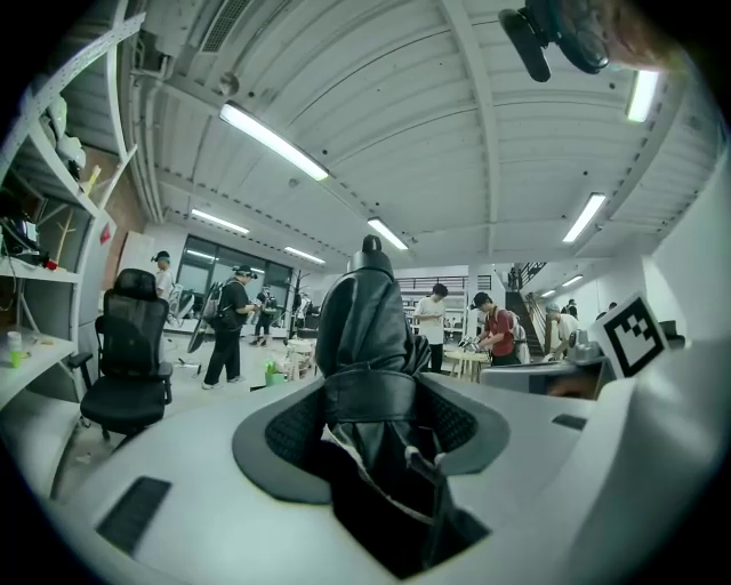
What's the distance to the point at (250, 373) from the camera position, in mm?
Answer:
2195
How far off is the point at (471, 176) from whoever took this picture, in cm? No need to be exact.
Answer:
173
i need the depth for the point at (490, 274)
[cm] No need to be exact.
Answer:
502
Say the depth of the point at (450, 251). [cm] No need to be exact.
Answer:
404
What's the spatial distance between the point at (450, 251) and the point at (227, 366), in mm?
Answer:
4924
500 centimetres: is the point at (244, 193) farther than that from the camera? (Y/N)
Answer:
N
